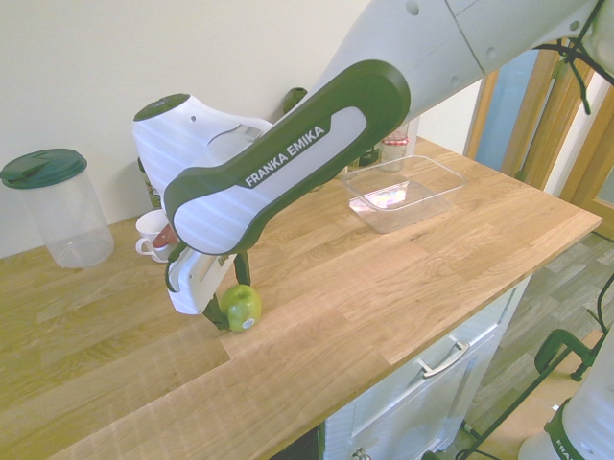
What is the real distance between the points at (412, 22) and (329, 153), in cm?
10.9
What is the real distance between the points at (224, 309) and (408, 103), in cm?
41.6
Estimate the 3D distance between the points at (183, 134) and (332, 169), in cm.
19.3
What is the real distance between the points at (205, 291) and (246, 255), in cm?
13.5
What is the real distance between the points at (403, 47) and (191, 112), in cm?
23.6
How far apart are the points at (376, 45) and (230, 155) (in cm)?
17.0
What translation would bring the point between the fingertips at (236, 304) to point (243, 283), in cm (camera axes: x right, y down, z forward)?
0.7, -3.2, 2.4
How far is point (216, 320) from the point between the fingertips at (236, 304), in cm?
5.5
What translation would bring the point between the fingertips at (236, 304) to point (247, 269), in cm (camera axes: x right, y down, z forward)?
1.8, -5.8, 0.7
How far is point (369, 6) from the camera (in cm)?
29.6
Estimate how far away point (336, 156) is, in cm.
30.1
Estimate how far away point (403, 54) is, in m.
0.273
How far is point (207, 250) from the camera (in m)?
0.368
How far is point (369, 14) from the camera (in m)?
0.287
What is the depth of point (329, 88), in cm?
27.9
